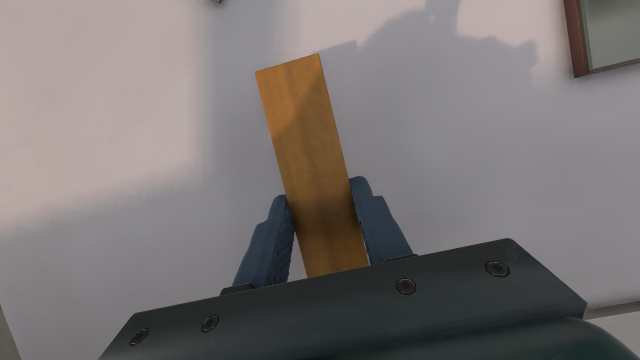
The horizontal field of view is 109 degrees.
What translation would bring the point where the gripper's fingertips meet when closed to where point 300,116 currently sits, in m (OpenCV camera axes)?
(-0.013, -0.050, -0.016)

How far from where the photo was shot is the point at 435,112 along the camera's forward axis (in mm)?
195

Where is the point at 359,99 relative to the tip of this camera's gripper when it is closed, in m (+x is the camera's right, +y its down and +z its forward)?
(0.033, -0.082, 0.047)

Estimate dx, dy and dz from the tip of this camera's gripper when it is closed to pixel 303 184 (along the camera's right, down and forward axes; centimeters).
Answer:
(-1.1, -1.0, -1.3)

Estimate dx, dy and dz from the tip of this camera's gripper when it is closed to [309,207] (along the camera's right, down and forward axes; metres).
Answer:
(-0.008, 0.004, -0.012)

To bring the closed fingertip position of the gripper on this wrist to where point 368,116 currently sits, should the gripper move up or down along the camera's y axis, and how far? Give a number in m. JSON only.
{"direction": "up", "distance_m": 0.068}

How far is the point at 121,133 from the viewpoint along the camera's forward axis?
22.0cm

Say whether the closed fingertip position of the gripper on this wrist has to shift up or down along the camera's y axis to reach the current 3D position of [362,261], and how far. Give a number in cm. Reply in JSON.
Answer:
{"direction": "down", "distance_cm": 3.8}

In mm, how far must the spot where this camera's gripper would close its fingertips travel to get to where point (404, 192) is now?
90

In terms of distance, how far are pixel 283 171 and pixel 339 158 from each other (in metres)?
0.035

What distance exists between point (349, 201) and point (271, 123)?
0.218 ft

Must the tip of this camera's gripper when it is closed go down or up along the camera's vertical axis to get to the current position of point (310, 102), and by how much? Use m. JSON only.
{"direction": "up", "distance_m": 0.058}

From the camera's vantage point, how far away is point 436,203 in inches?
7.94

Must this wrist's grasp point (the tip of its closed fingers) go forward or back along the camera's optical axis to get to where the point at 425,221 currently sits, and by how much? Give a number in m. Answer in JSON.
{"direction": "forward", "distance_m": 0.052}

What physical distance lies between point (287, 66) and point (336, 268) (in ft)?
0.411

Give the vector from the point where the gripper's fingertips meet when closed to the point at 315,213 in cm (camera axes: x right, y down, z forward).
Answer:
(-0.4, 0.8, -1.2)

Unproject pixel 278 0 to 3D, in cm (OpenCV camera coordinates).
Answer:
(-3.6, -15.5, 19.7)

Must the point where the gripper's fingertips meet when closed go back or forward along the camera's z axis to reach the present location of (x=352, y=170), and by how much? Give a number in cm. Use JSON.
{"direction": "forward", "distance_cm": 5.3}

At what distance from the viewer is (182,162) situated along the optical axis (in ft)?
0.715

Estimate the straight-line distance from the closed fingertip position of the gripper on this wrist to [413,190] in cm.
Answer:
9.6
